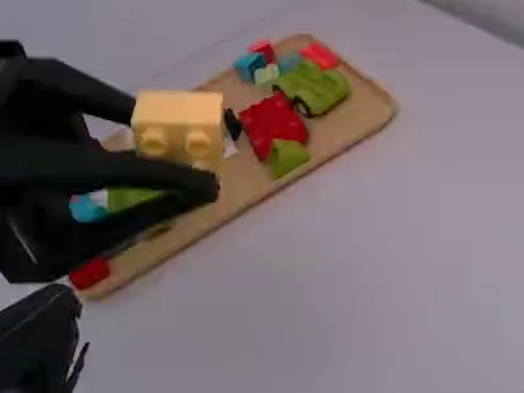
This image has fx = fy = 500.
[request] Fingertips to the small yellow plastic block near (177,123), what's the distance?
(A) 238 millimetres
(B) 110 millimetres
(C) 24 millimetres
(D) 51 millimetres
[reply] B
